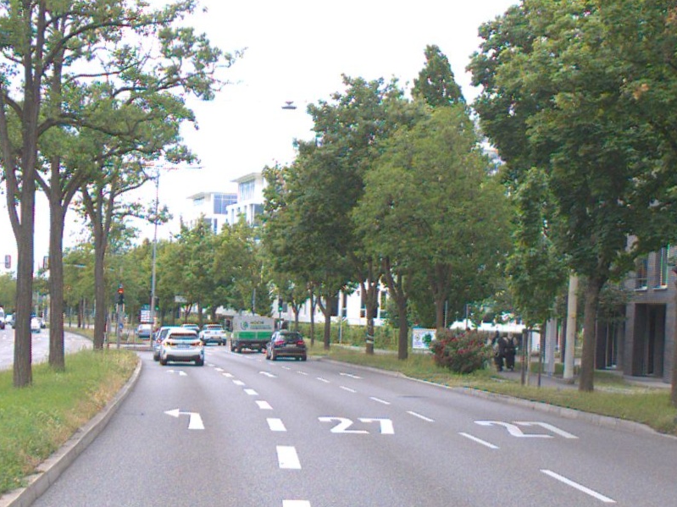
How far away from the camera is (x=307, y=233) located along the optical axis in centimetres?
5797

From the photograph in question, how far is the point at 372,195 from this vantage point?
51.0 m

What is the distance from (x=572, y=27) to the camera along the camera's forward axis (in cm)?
2773

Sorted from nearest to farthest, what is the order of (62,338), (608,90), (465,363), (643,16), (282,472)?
(282,472) < (643,16) < (608,90) < (62,338) < (465,363)

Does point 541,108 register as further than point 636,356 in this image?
No

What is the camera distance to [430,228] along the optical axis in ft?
183

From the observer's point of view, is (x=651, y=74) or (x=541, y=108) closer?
(x=651, y=74)

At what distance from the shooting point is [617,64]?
1130 inches

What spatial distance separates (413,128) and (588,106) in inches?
1162

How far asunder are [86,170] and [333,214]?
2529cm

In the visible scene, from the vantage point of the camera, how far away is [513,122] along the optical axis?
3259cm

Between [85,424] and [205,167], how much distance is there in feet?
54.1

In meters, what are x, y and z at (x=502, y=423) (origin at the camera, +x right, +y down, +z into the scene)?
(2.96, 2.93, 24.86)

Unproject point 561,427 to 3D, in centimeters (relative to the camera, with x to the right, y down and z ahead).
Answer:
(382, 287, 2372)

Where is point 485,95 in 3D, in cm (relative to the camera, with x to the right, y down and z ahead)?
(346, -356, 3299)

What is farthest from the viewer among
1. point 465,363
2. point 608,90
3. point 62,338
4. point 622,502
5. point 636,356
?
point 636,356

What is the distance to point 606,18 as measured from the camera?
2482 cm

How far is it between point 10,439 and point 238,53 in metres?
25.1

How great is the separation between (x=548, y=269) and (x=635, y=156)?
8.47 metres

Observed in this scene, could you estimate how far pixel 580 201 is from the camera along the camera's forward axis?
33.9 metres

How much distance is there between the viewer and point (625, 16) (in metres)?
24.5

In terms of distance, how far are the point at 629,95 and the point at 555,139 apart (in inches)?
205

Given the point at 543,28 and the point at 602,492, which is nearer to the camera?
the point at 602,492
